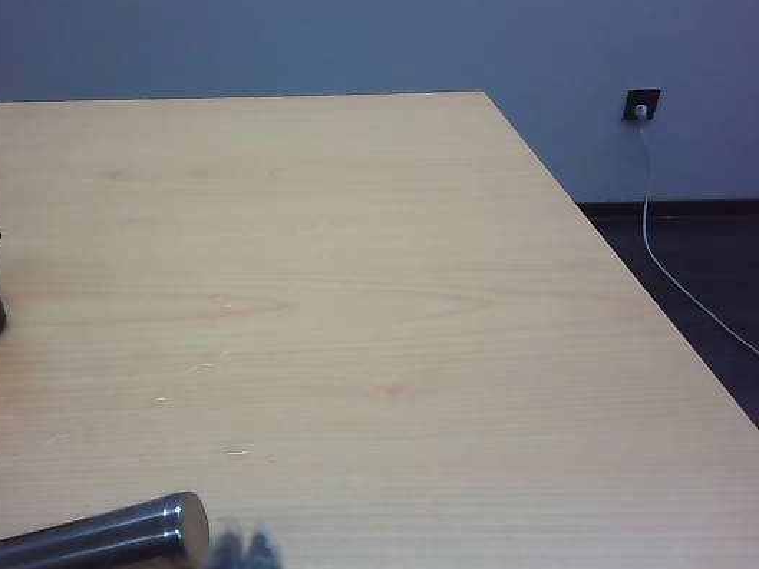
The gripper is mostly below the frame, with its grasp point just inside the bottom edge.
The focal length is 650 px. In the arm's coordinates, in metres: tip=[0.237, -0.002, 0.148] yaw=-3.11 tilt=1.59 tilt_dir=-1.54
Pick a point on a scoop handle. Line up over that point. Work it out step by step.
Scoop handle: at (42, 559)
Spot straight below the gripper: below the picture
Gap right in the picture ~ -0.057 m
Gap up in the picture ~ 0.038 m
Picture right, in the arm's axes = (cos(yaw), sin(yaw)) = (cos(-3.11), sin(-3.11)) = (-1.000, -0.032)
Picture up, in the arm's axes = (-sin(yaw), cos(yaw)) = (0.032, -1.000)
Move = gap right * picture right + gap up * picture up = -0.057 * (-1.000, -0.032) + 0.038 * (0.032, -1.000) = (0.058, -0.036) m
New position = tip + move = (0.237, -0.002) + (0.058, -0.036) = (0.295, -0.038) m
Distance to move = sqrt(0.058**2 + (-0.036)**2) = 0.068 m
Lined up before the move (within 0.02 m)? 0.068 >= 0.02, so no
